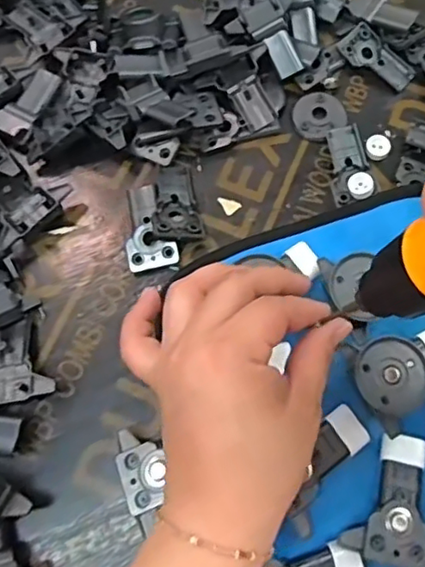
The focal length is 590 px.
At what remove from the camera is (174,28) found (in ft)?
1.43

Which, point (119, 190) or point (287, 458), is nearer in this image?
point (287, 458)

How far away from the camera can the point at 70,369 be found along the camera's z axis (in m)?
0.39

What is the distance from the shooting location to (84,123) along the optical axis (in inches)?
16.47

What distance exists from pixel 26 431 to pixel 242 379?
0.619 feet

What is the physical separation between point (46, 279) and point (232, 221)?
0.421 feet

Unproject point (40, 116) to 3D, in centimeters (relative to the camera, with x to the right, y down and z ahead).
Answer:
(-12.2, -12.0, 42.8)

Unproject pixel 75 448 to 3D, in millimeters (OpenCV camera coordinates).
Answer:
(-79, 95, 383)

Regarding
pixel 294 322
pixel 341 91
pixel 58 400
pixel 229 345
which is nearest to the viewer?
pixel 229 345

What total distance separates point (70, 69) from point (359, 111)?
21.9 centimetres

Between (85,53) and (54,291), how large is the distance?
17.8 cm

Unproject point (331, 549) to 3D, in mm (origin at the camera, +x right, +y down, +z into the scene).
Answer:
(65, 140, 338)

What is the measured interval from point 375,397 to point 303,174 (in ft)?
0.53

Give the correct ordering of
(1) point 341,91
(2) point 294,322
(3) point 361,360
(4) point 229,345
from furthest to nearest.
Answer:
(1) point 341,91, (3) point 361,360, (2) point 294,322, (4) point 229,345

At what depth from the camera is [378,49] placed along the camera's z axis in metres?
0.43

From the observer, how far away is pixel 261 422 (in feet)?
0.82

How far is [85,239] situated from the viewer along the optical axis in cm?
41.8

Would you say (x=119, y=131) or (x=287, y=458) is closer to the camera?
(x=287, y=458)

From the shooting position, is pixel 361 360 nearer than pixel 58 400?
Yes

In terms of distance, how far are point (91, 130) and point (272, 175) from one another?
13.0cm

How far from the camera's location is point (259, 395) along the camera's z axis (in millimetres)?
250

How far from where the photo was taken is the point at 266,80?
16.89 inches

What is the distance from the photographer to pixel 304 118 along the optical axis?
0.42 m
